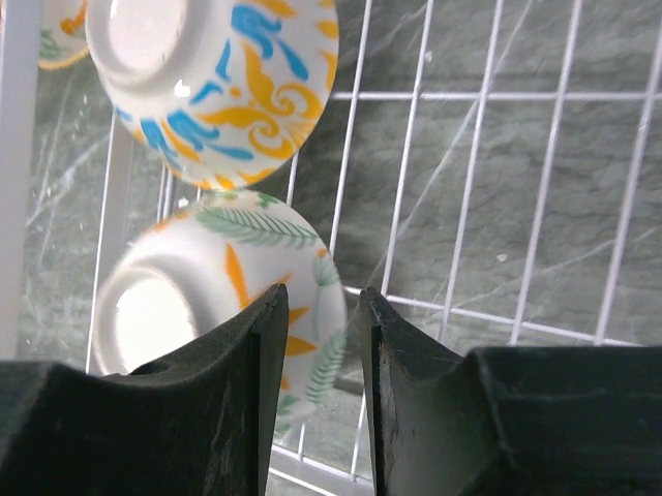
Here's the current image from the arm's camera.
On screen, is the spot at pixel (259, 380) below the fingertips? Yes.
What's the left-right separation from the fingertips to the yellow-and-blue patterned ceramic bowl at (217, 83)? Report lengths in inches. 1.7 in to the left.
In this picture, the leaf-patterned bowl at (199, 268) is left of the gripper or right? Left.
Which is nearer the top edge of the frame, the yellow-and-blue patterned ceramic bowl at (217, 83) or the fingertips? The yellow-and-blue patterned ceramic bowl at (217, 83).
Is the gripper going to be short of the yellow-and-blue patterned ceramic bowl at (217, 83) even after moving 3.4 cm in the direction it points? Yes.
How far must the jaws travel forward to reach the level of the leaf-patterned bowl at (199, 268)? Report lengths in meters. ~0.008 m.
